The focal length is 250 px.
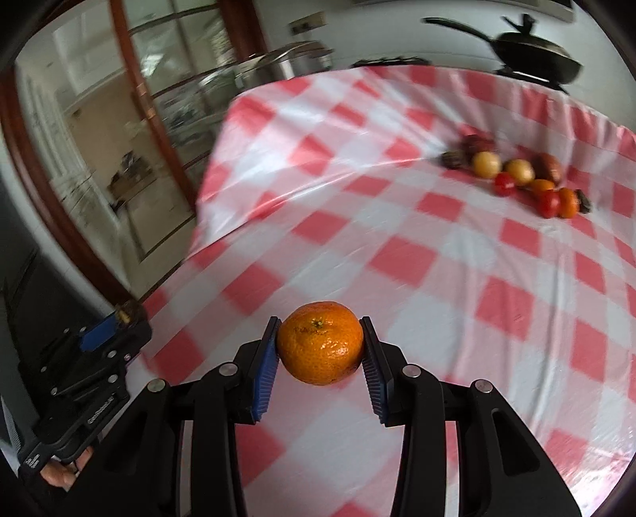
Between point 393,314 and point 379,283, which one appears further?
point 379,283

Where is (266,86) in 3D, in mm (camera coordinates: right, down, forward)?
(-79, -270, 293)

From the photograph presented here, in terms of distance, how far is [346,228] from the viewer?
0.939ft

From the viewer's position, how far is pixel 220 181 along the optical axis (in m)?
0.30

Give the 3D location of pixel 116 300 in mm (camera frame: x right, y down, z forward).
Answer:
(-1243, 223, 1123)

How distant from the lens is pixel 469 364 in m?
0.15

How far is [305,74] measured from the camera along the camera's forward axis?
0.79 meters

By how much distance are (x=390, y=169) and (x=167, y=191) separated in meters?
2.98

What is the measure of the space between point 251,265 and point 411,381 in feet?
0.77

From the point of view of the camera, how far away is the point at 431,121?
1.231 ft

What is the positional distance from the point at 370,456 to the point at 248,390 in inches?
4.56

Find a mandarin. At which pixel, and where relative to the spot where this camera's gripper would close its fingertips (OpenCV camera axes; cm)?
(320,348), offset (0.0, -0.4, -3.7)

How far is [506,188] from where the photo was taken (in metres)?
0.26

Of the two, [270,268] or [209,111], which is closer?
[270,268]

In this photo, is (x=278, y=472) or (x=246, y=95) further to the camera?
(x=246, y=95)

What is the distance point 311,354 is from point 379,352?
0.086ft

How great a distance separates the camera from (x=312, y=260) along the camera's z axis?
0.852ft

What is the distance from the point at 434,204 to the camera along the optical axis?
0.29m

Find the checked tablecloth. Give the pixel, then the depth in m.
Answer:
(398, 239), 0.256 m
